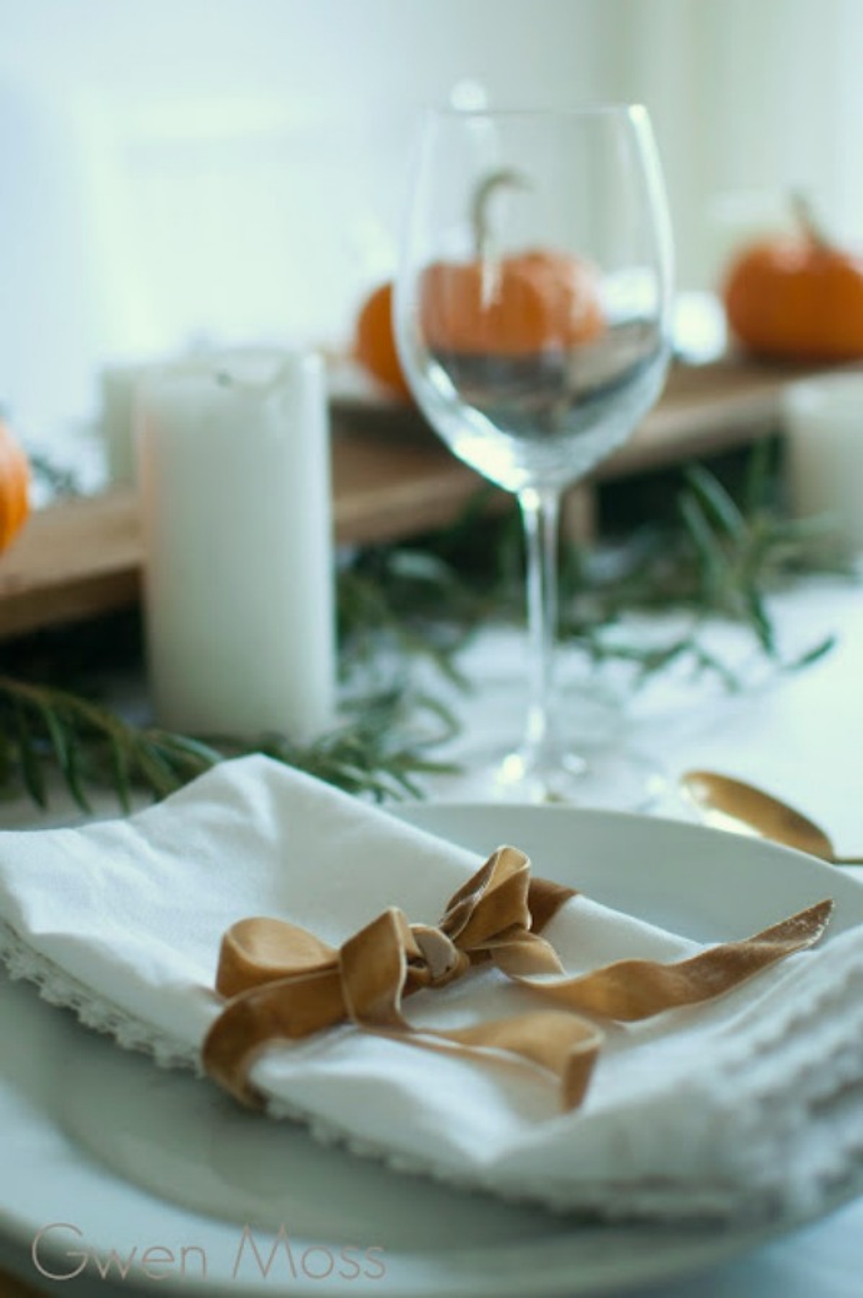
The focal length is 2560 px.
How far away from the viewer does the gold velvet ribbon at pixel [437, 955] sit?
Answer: 660 mm
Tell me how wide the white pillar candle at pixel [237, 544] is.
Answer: 67 mm
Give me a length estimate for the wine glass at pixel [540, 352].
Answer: 237 mm
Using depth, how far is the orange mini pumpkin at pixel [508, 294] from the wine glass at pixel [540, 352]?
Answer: 23 mm
